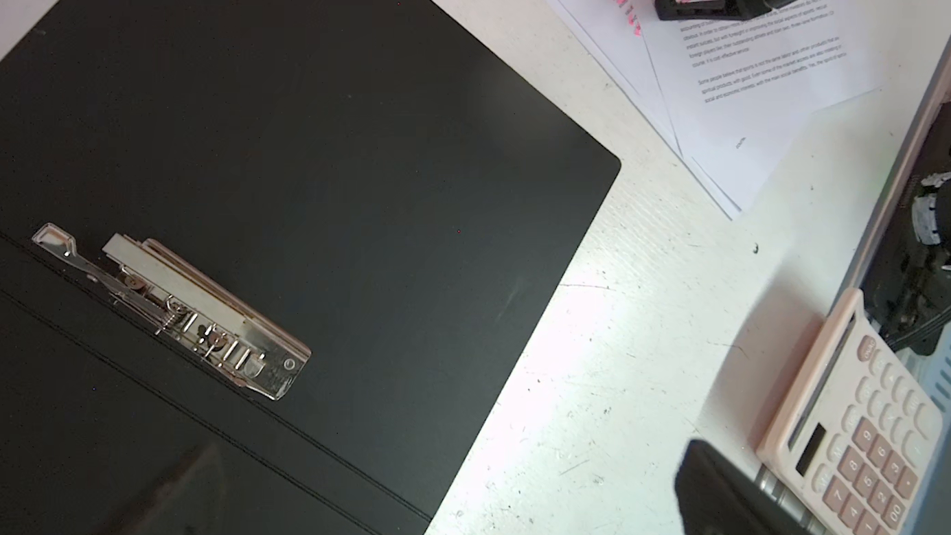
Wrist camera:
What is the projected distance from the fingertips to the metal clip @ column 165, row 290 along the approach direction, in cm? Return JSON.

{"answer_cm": 13.2}

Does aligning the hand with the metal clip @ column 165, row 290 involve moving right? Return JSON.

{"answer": false}

